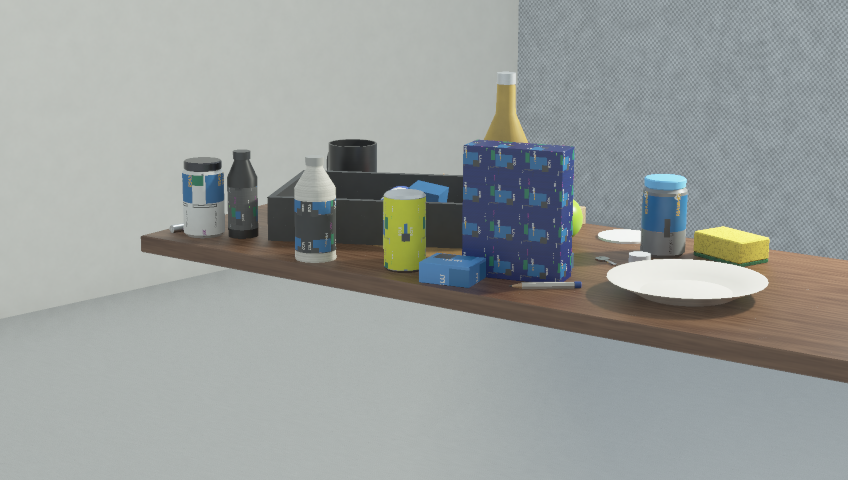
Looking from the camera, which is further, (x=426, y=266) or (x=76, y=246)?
(x=76, y=246)

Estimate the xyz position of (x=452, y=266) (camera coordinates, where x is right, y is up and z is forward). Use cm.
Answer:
(4.3, -4.0, 231.8)

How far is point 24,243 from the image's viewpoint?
5112mm

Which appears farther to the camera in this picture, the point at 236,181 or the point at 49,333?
the point at 49,333

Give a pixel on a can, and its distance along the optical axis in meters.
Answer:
(404, 230), 2.384 meters

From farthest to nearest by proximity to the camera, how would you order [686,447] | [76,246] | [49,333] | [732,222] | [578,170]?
[578,170]
[732,222]
[76,246]
[49,333]
[686,447]

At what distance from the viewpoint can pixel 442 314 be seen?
5168 millimetres

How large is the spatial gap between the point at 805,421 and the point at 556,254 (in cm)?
206.0

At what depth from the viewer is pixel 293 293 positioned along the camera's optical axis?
213.54 inches

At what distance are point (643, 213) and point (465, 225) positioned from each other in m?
0.32

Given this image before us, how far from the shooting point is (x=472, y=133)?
662.4cm

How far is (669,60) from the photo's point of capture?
620.5 centimetres

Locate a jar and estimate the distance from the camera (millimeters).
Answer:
[664,215], 2484 millimeters

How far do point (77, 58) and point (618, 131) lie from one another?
2358mm

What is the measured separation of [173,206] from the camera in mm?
5532

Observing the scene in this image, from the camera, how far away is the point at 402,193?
239.6cm

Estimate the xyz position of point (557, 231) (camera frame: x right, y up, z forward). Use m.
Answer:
(0.200, 0.013, 2.317)

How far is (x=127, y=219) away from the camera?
5.40m

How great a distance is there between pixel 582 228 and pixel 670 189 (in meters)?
0.28
